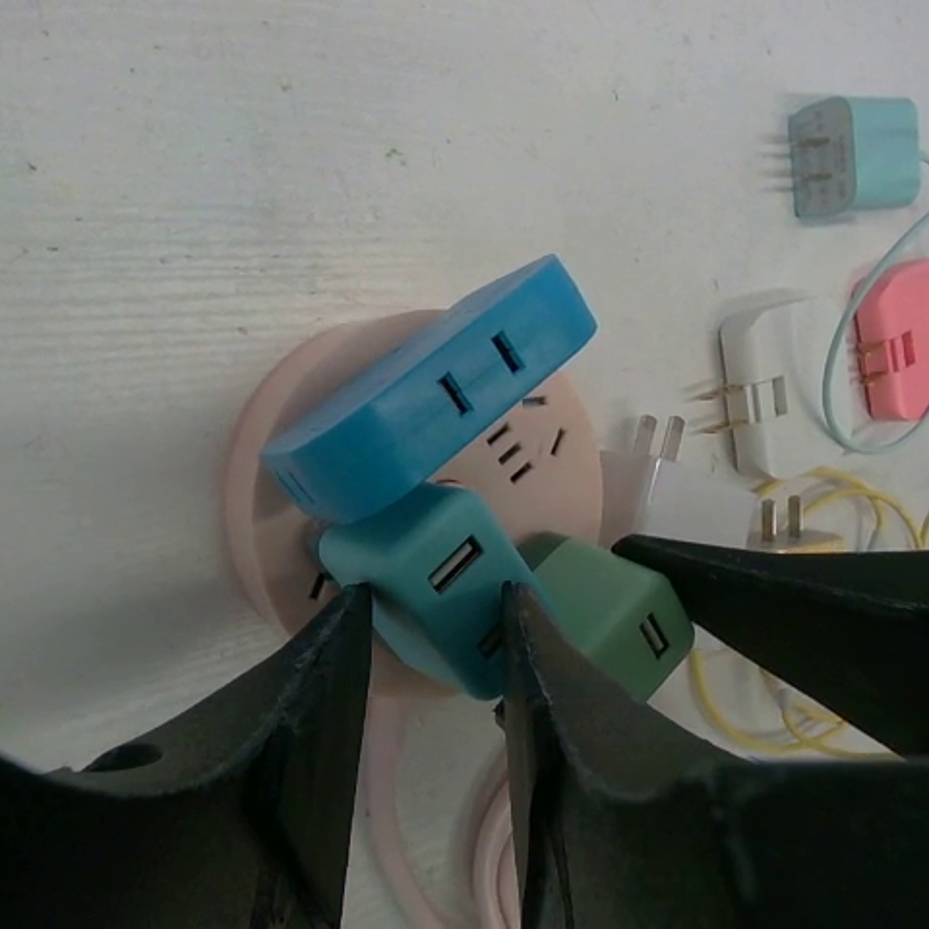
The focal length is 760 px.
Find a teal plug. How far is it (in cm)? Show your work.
Pixel: (854, 144)
Edge pixels: (792, 160), (917, 150)
Apparent size = sqrt((917 - 792)**2 + (160 - 150)**2) = 125 px
True size ~ 4.8 cm
Distance = focal length * true size / apparent size = 760 * 4.8 / 125 = 29.2 cm
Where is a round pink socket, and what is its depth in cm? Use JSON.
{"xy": [544, 484], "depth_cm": 20.1}
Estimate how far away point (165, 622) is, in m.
0.187
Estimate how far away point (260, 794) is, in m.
0.065
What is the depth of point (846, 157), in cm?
27.4
